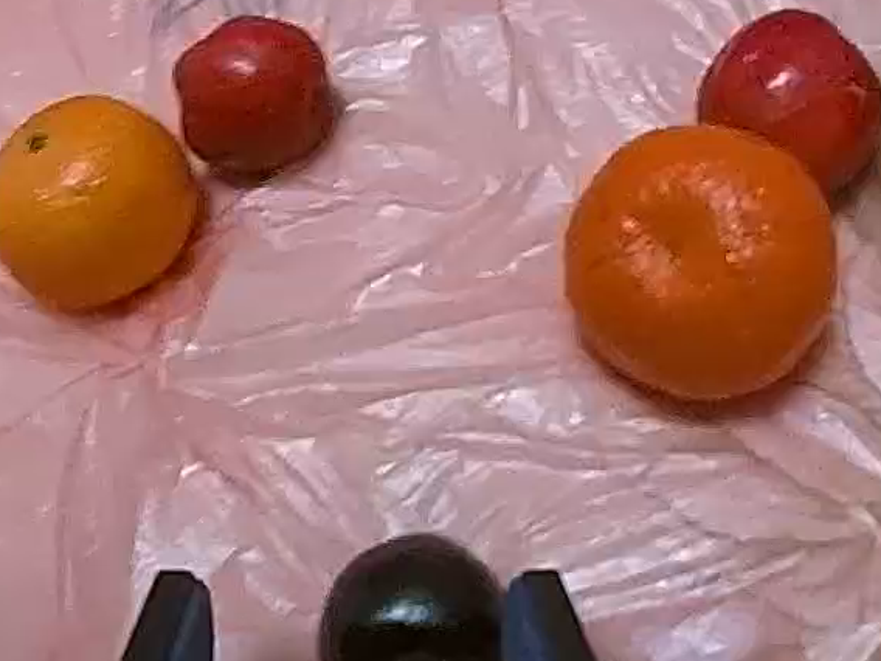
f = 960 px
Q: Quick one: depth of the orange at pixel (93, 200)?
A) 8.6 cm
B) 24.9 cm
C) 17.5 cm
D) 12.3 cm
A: C
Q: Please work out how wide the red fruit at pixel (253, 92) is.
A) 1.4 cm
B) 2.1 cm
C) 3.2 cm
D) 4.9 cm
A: C
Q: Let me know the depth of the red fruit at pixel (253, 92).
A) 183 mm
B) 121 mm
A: A
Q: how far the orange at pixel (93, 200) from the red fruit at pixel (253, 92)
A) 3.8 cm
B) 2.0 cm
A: A
